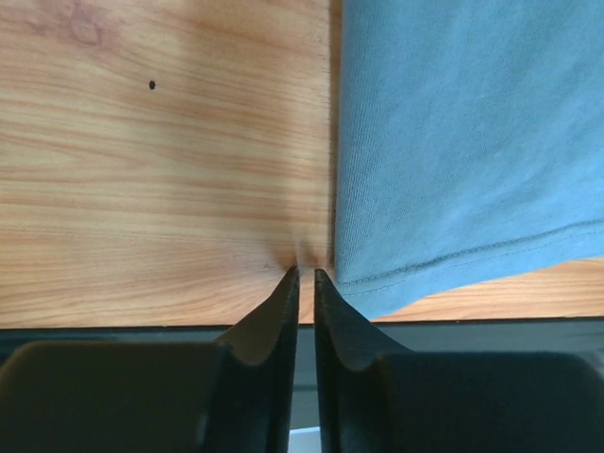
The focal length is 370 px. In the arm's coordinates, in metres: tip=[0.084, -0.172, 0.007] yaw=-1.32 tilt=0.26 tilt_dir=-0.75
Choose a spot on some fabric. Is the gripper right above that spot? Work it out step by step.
Fabric: at (470, 178)
Where the gripper would land: (303, 271)
Gap right in the picture: about 0.061 m
Gap up in the picture: about 0.041 m
Picture right, in the arm's axes = (cos(yaw), sin(yaw)) = (cos(-1.32), sin(-1.32)) = (0.248, -0.969)
Picture up, in the arm's axes = (-sin(yaw), cos(yaw)) = (0.969, 0.248)
Move = gap right * picture right + gap up * picture up = 0.061 * (0.248, -0.969) + 0.041 * (0.969, 0.248) = (0.055, -0.049) m
Goal = tip + move = (0.084, -0.172) + (0.055, -0.049) = (0.139, -0.221) m
Distance to move = sqrt(0.055^2 + (-0.049)^2) = 0.074 m
Lined up (within 0.02 m)? 0.074 >= 0.02, so no
